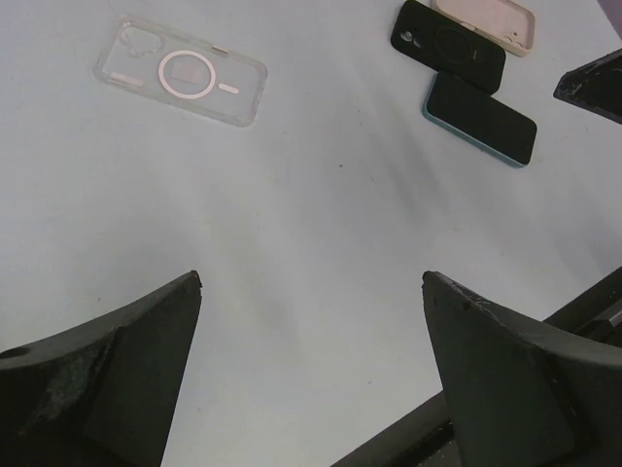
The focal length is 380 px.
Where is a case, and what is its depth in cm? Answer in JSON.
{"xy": [167, 65], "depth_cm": 37.7}
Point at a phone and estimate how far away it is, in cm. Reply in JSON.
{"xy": [457, 106], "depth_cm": 45.1}
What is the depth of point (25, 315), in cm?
29.8
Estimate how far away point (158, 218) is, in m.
0.34
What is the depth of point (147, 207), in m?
0.34
